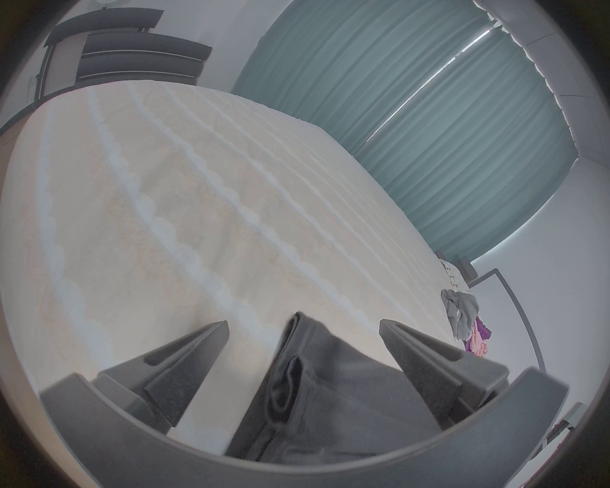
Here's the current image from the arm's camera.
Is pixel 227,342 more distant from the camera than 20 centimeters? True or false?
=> False
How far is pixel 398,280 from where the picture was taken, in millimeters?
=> 307 millimeters
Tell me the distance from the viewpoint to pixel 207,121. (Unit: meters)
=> 0.209 meters
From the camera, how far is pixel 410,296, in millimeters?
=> 306 millimeters
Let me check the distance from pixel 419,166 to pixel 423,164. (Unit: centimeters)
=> 3.7 centimeters
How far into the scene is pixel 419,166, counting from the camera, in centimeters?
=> 120.1 centimeters
